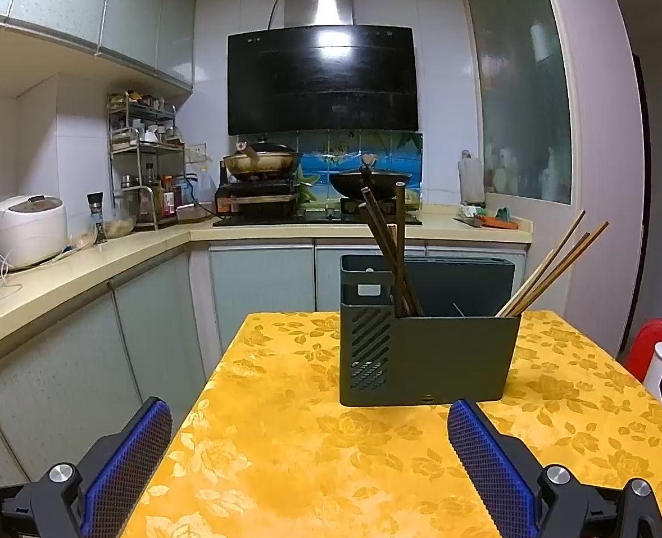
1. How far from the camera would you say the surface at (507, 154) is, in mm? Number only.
1252
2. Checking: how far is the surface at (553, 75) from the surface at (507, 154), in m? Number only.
0.48
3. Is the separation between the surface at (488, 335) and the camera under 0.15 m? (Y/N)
N
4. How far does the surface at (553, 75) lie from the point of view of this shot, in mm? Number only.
793
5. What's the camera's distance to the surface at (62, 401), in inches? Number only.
19
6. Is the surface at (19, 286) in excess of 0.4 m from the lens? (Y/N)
Y
